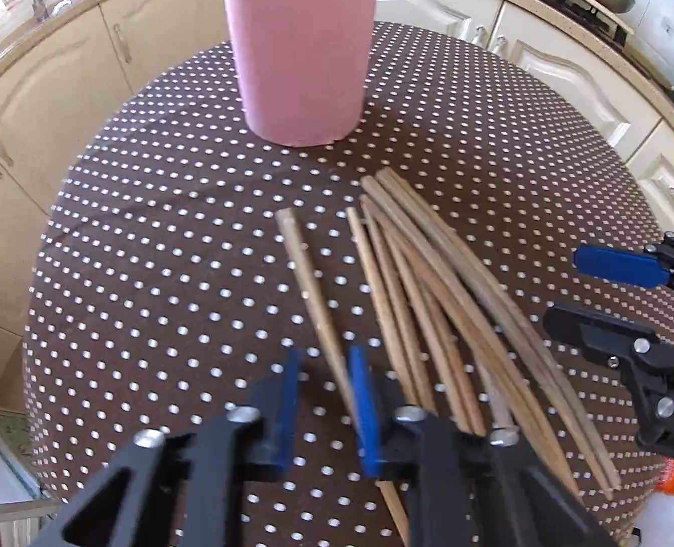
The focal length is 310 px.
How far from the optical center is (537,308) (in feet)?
0.473

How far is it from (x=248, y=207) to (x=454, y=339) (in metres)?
0.121

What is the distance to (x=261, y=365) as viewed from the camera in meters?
0.123

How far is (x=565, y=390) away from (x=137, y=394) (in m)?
0.209

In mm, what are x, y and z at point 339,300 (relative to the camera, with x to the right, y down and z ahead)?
(1, 12, 138)

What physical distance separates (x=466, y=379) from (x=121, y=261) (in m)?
0.181

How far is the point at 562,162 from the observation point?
202 mm

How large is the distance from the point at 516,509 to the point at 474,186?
0.572 ft

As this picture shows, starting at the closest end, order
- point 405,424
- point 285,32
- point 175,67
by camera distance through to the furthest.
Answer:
point 405,424 → point 285,32 → point 175,67

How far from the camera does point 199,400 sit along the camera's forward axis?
0.114 metres

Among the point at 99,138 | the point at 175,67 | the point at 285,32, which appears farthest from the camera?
the point at 175,67

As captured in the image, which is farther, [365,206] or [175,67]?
[175,67]

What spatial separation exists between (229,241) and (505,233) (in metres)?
0.155

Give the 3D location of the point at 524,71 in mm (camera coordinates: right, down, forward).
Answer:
(242, -258, 276)

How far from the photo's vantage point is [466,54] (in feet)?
0.873

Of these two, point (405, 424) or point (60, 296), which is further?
point (60, 296)

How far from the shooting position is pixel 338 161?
17.1 centimetres

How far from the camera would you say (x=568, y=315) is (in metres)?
0.097

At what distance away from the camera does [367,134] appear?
7.23 inches

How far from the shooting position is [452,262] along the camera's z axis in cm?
14.1

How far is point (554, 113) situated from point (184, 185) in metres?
0.358

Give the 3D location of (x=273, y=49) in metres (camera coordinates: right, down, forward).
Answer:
(-0.028, -0.105, 0.114)

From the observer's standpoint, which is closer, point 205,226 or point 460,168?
point 205,226
